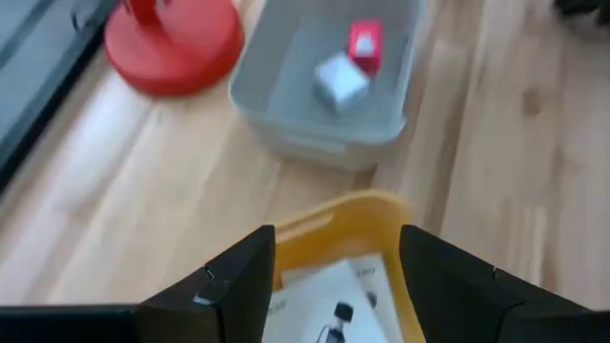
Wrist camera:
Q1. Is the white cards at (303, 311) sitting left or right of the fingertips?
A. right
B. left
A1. B

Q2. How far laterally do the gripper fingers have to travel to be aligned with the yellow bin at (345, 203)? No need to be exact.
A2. Right by 1 centimetre

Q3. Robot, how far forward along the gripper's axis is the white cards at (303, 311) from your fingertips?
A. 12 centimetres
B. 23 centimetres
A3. A

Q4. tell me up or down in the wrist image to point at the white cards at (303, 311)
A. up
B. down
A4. B

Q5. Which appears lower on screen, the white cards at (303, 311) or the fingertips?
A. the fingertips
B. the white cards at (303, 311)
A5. B

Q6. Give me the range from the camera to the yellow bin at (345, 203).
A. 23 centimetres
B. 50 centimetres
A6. A

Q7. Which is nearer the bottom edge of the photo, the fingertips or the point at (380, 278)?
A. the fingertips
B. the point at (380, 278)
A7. B

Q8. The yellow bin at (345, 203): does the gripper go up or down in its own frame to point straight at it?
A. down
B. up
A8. A

